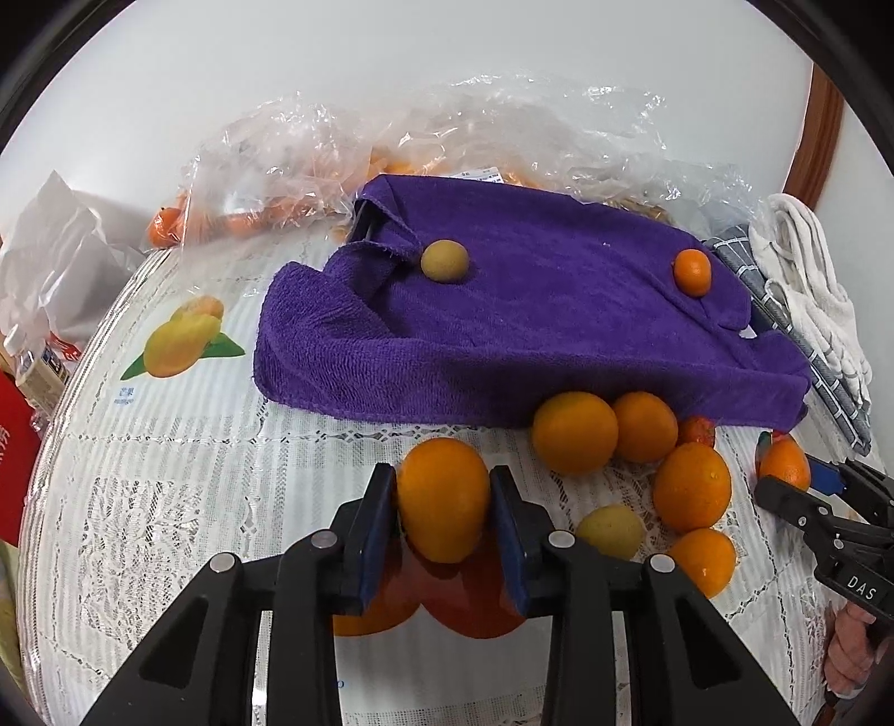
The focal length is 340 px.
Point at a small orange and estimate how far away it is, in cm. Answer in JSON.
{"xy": [692, 272], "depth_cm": 22.2}
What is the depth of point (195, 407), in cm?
13.4
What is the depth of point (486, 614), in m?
0.097
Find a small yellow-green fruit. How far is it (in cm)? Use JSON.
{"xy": [610, 530], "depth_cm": 10.1}
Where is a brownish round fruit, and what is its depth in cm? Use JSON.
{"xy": [443, 261], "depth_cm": 18.5}
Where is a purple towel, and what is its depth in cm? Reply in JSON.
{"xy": [559, 335], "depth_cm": 18.0}
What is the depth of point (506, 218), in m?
0.259
